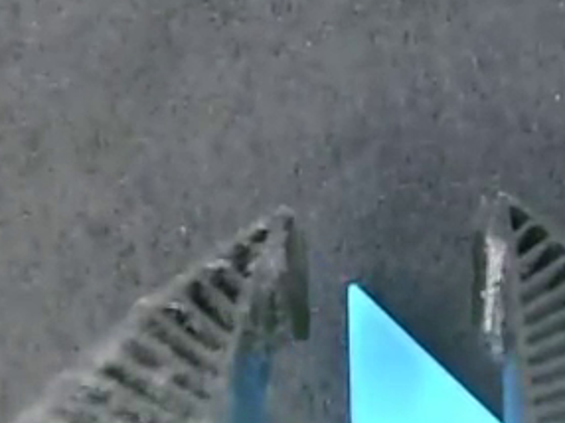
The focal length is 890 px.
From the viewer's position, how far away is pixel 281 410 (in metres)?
0.153

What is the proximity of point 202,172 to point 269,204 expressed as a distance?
0.041ft

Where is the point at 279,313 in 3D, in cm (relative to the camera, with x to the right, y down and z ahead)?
(0.0, 1.3, 12.0)

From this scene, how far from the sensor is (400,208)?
0.499 ft

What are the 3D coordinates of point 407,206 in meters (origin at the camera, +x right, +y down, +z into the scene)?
(0.021, -0.001, 0.152)

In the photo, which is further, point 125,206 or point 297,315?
point 125,206

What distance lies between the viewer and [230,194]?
15.4 cm

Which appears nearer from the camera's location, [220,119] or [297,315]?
[297,315]

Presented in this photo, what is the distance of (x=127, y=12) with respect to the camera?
15.5cm

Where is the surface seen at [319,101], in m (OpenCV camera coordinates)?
(0.006, -0.019, 0.153)

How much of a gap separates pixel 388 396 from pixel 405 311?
0.014m

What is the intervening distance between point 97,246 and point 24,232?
1.2cm

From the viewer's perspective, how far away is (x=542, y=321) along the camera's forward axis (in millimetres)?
104

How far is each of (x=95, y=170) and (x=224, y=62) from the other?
2.8 cm

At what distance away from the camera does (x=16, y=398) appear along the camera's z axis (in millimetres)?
156

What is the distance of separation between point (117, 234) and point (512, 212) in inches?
2.65

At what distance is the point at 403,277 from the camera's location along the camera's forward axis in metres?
0.152

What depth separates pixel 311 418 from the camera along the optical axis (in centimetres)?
15.3

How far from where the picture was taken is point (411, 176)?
5.99 inches

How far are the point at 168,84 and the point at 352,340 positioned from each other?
5.3 cm
